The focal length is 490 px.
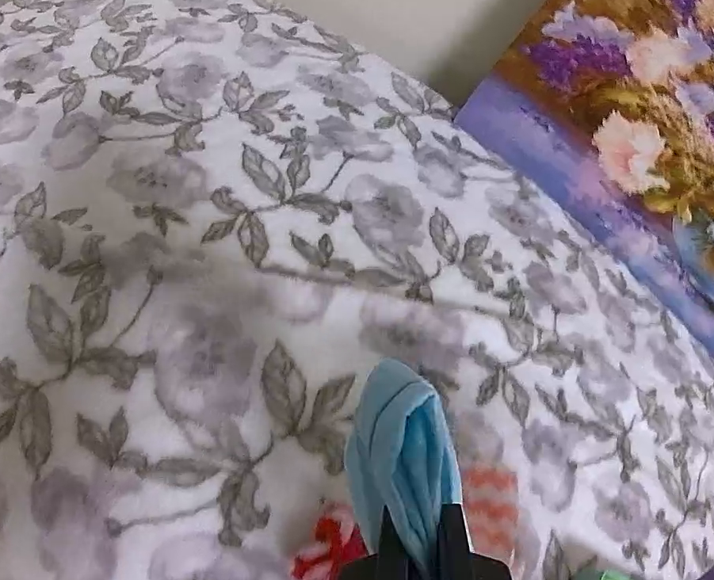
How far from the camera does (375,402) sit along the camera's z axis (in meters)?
0.116

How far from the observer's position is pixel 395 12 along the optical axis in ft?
1.558

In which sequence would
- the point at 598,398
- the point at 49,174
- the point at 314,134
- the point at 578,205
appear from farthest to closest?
the point at 578,205, the point at 314,134, the point at 598,398, the point at 49,174

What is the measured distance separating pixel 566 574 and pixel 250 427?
0.231 metres

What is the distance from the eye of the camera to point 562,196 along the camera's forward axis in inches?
18.04

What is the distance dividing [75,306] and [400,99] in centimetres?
34.9

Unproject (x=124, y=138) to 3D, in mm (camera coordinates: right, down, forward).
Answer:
(-176, -122, 327)

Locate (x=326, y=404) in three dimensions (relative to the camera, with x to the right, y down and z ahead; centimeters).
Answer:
(-1.8, 6.5, 27.5)

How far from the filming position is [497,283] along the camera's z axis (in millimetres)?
373

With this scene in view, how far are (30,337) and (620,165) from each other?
0.491 metres

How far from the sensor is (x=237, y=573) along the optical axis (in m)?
0.210

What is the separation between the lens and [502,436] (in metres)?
0.304

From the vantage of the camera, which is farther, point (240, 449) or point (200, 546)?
point (240, 449)

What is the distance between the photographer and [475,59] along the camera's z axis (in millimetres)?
480

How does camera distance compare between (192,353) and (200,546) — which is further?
(192,353)

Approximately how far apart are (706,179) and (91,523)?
0.544m

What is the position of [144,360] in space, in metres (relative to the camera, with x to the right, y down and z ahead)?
(-0.119, 0.034, 0.252)

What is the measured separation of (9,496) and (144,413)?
9.1cm

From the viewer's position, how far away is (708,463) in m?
0.365

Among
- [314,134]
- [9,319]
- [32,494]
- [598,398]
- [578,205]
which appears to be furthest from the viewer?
[578,205]

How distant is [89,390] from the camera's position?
0.232 m

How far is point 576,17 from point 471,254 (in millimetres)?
245

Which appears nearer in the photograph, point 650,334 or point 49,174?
point 49,174
